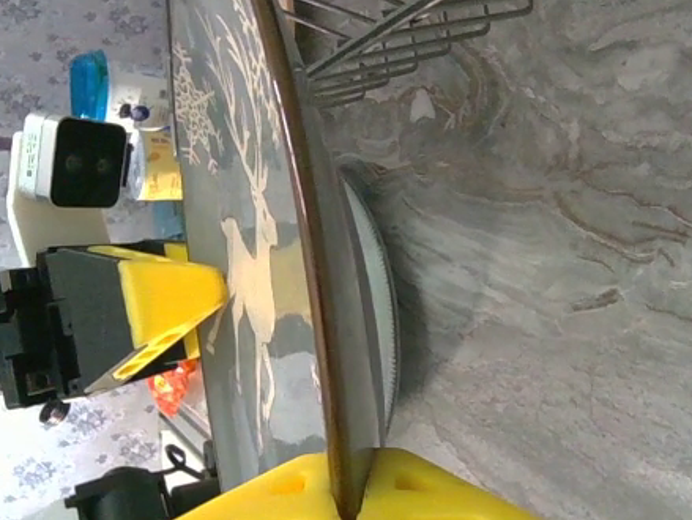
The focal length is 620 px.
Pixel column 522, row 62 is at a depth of 11.0 inches.
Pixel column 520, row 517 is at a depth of 2.8 inches.
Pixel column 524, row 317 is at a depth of 11.2 inches.
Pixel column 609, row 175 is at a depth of 9.6 inches.
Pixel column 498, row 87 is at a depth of 11.5 inches.
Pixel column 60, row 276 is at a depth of 10.1 inches.
